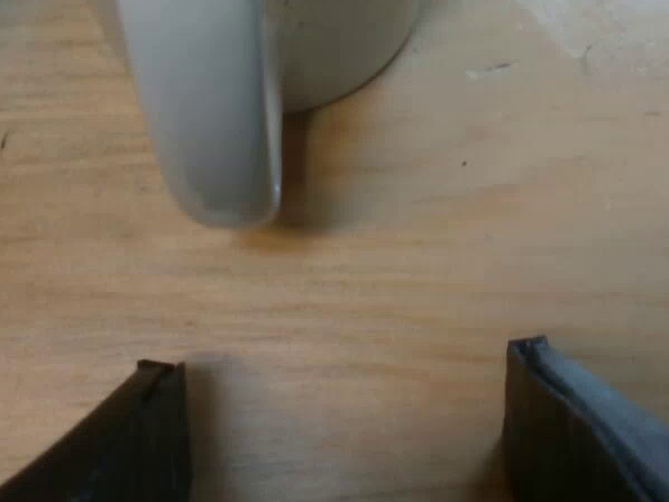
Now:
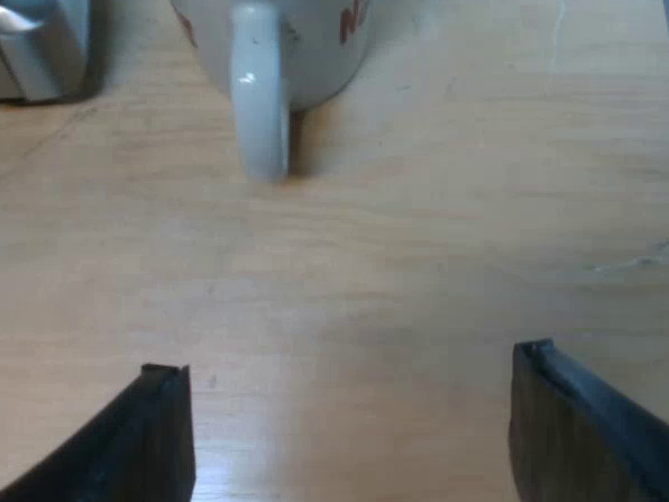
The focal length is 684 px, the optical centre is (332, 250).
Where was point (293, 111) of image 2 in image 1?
[290, 111]
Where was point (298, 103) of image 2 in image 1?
[295, 88]
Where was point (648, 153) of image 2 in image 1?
out of view
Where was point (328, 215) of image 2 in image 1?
[367, 307]
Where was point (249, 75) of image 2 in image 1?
out of view
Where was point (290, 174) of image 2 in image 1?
[283, 226]
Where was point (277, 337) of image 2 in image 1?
out of view
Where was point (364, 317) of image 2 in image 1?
out of view
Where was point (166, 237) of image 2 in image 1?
[14, 371]
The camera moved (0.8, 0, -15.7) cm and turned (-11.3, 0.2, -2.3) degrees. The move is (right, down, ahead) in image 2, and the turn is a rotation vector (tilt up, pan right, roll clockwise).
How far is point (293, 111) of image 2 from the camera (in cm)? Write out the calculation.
Match in image 1: (290, 111)
Lens distortion: small
Without the rotation = (290, 111) rotated by (11.3, -0.2, 2.3) degrees = (294, -39)
Disparity in y = -39 - 111 = -150 px
Pixels from centre = -39 - 250 = -289 px
Depth = (focal length * move down - pixels from centre * move ahead) / disparity = (684 * 0 - (-289) * (-15.7)) / (-150) = (0 - 4537.3) / (-150) = -4537.3 / (-150) = 30.2 cm
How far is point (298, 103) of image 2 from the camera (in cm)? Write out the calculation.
Match in image 1: (295, 88)
Lens distortion: small
Without the rotation = (295, 88) rotated by (11.3, -0.2, 2.3) degrees = (300, -65)
Disparity in y = -65 - 103 = -168 px
Pixels from centre = -65 - 250 = -315 px
Depth = (focal length * move down - pixels from centre * move ahead) / disparity = (684 * 0 - (-315) * (-15.7)) / (-168) = (0 - 4945.5) / (-168) = -4945.5 / (-168) = 29.4 cm
